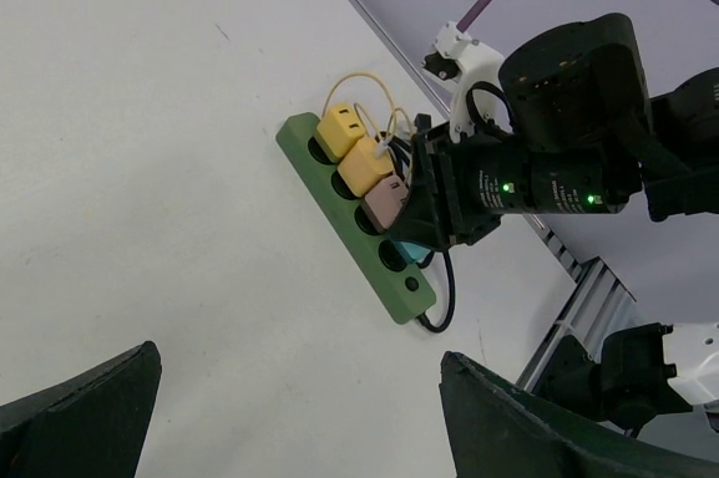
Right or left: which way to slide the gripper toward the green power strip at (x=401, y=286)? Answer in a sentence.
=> The lateral correction needed for the green power strip at (x=401, y=286) is to the right.
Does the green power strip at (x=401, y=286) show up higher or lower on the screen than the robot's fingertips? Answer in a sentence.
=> The green power strip at (x=401, y=286) is higher in the photo.
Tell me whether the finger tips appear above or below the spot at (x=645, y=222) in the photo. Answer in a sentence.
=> The finger tips appear below the spot at (x=645, y=222) in the photo.
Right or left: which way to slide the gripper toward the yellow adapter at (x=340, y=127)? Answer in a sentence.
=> The lateral correction needed for the yellow adapter at (x=340, y=127) is to the right.
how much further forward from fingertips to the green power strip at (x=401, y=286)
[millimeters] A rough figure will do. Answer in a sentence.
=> The along-axis distance from the fingertips to the green power strip at (x=401, y=286) works out to 251 millimeters.
